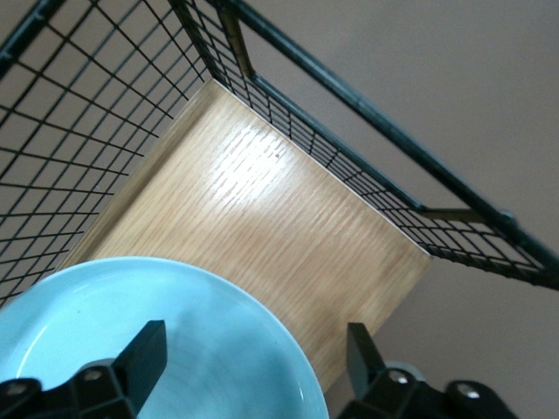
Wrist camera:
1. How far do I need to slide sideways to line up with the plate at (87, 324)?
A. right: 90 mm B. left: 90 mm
B. left: 90 mm
